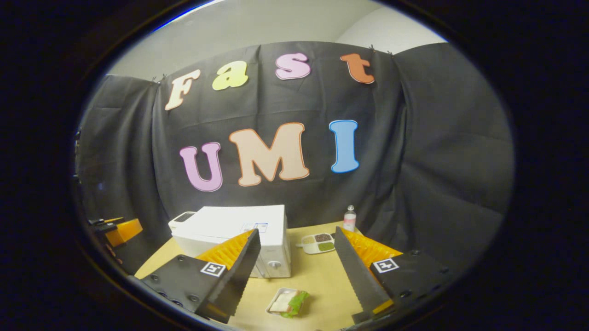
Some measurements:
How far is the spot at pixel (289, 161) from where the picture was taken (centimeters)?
Roughly 72 cm
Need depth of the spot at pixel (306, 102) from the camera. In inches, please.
Roughly 26 in
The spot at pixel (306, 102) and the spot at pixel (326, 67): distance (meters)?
Roughly 0.30 m
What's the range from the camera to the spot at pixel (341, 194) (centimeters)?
Roughly 79 cm
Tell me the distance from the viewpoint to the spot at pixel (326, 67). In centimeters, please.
Roughly 63 cm
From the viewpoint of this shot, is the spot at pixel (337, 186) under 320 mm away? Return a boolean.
False
